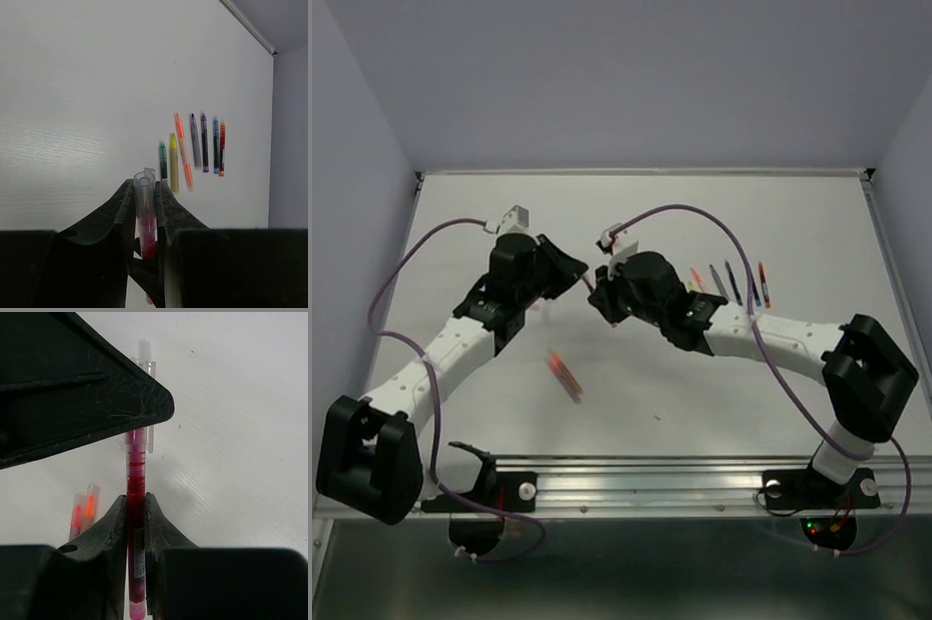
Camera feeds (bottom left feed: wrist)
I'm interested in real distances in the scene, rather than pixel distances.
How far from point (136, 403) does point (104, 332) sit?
0.316 m

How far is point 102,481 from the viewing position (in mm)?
308

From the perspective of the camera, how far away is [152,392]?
109 millimetres

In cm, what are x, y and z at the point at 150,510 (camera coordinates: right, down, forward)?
(-0.2, 2.0, 11.3)

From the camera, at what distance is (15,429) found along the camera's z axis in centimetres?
8.5

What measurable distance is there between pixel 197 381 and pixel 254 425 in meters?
0.089

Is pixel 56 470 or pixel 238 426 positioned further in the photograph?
pixel 56 470

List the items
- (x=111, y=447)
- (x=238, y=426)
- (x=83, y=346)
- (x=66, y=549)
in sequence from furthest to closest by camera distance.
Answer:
(x=111, y=447), (x=238, y=426), (x=83, y=346), (x=66, y=549)

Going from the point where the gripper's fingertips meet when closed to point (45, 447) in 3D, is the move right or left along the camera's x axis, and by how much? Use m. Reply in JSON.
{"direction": "left", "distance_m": 0.028}

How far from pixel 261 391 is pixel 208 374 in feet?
0.217

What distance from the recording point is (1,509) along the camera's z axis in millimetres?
325

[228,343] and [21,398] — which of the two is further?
[228,343]

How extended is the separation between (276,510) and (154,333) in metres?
0.275

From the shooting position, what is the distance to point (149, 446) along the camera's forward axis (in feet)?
1.010

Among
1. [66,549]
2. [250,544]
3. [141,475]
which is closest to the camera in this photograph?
[66,549]

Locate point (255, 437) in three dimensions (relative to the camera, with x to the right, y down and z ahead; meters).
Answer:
(0.113, -0.032, 0.286)

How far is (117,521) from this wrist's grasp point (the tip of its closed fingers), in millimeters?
50

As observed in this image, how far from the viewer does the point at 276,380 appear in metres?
0.297

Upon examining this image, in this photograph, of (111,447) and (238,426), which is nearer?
(238,426)

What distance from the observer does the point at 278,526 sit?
0.258m

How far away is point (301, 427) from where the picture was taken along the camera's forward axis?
0.914 ft

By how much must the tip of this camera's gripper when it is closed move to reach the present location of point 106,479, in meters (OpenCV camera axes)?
(-0.048, -0.003, 0.159)

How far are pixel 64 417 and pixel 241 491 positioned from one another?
0.225 metres

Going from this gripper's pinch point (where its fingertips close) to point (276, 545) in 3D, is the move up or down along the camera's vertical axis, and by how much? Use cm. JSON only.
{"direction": "down", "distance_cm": 5.9}

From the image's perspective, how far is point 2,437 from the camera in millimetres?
83

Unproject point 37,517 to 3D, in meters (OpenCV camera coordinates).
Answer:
(-0.148, 0.065, 0.313)

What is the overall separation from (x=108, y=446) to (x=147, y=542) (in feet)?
0.815
